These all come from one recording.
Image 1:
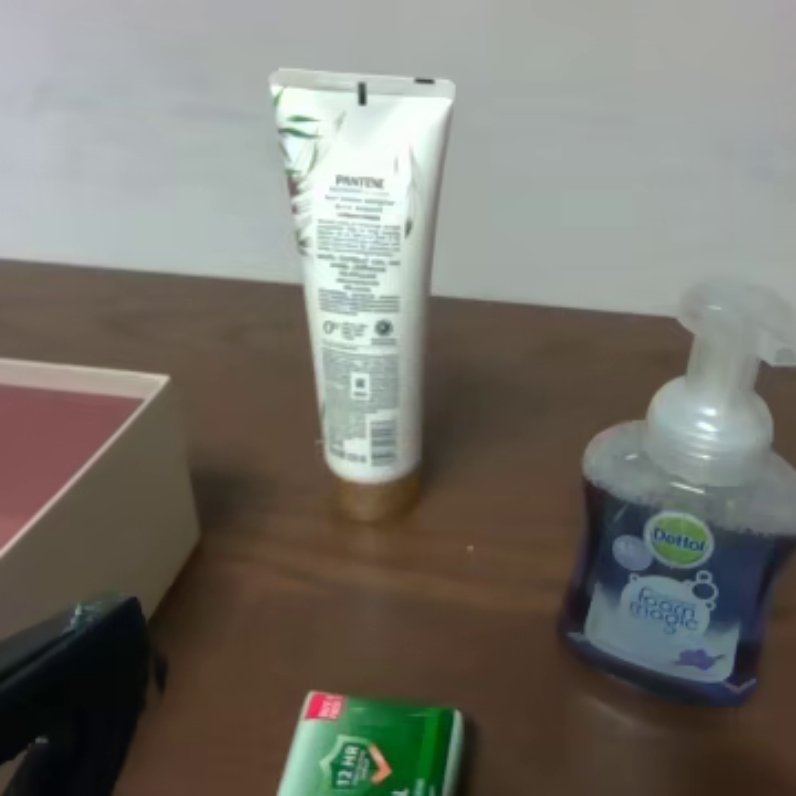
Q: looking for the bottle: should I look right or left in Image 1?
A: right
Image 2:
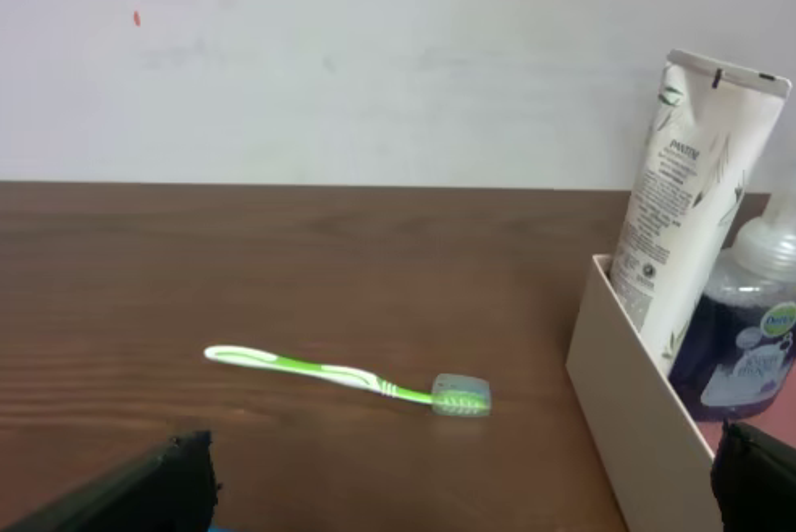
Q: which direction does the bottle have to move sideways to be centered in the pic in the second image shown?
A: left
